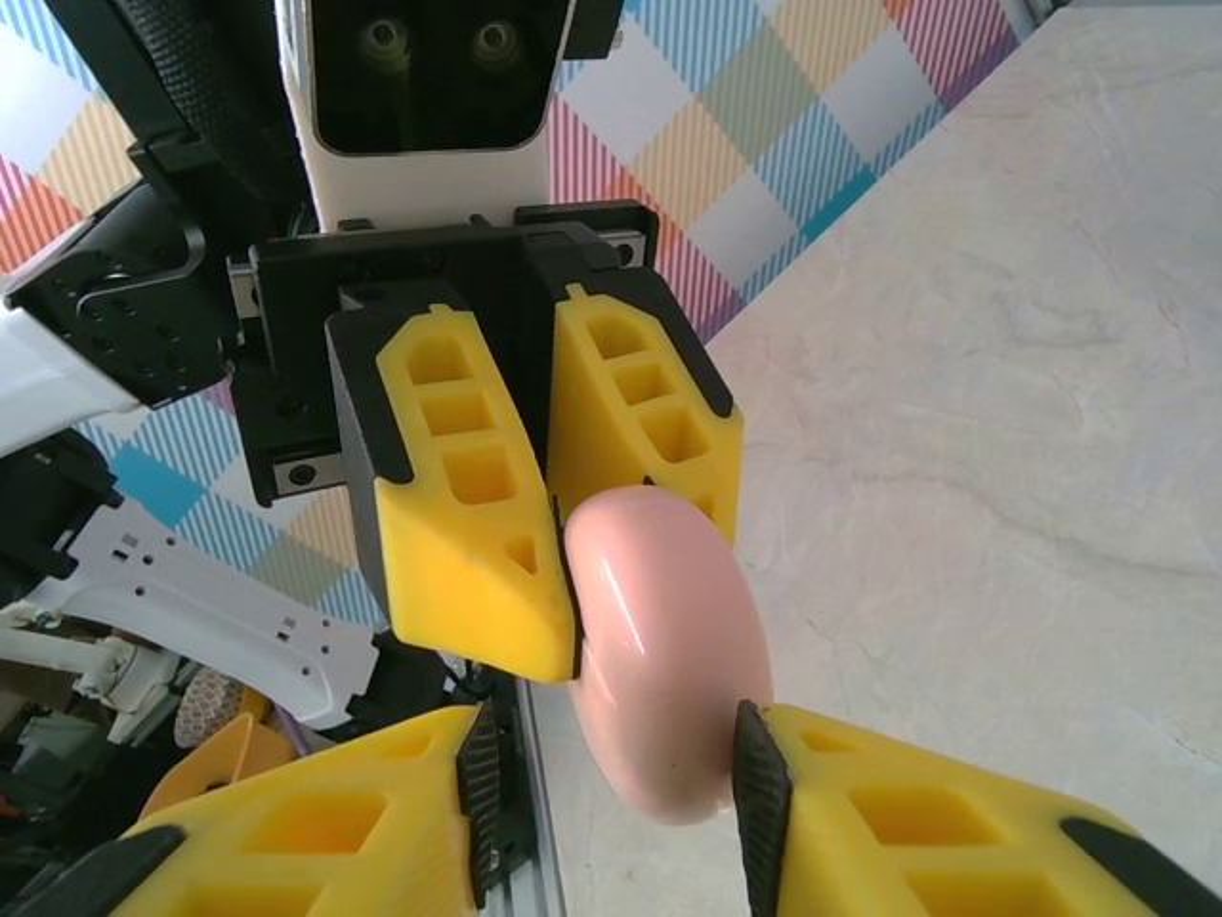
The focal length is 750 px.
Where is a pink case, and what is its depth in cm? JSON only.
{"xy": [669, 639], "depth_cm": 9.3}
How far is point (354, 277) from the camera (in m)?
0.14
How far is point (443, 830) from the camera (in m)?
0.07
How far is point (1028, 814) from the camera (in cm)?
6.2
